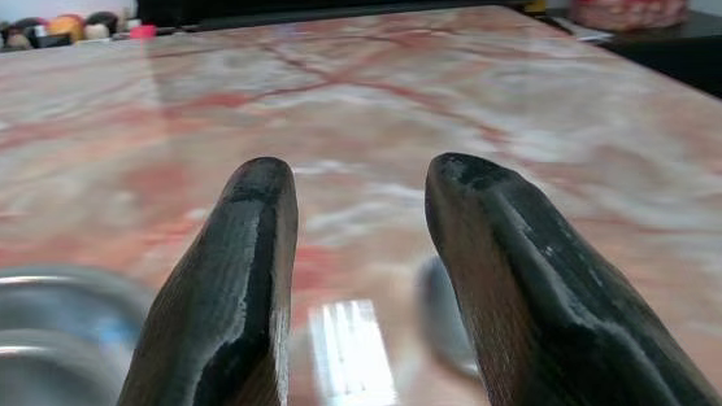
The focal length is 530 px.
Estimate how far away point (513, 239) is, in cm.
6.7
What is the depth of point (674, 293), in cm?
20.9
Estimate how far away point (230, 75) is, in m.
0.553
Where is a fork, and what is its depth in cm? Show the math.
Location: (346, 371)
Edges: (316, 381), (389, 366)
Apparent span = √((389 - 316)² + (381 - 366)²) = 75 px
Actual span ≈ 2.7 cm
Distance = focal length · actual span / apparent span = 530 · 2.7 / 75 = 19.1 cm
